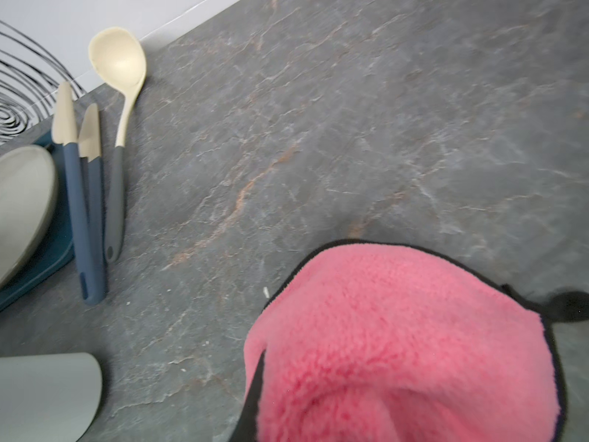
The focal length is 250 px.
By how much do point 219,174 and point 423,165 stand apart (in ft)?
0.627

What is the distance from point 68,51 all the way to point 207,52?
0.240 meters

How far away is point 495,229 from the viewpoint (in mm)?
175

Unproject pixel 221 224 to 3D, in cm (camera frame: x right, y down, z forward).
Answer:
(-7.1, 0.3, 23.6)

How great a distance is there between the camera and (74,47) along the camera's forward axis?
37.1 centimetres

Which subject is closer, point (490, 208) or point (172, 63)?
point (490, 208)

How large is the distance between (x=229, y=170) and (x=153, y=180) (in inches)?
3.86

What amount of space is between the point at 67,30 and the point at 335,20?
1.286 ft

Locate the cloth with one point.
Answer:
(400,344)

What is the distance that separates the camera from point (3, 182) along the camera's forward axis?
13.12 inches

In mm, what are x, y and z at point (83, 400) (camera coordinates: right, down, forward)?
(-172, 137, 196)

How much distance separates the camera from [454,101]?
21.4 centimetres

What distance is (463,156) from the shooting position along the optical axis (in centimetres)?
19.7

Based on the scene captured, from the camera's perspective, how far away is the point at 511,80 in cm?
20.7

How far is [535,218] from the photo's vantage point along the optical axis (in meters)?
0.171

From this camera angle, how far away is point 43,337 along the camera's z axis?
0.250 metres

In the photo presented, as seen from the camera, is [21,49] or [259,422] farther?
[21,49]

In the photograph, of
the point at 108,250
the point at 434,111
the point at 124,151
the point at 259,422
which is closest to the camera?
the point at 259,422
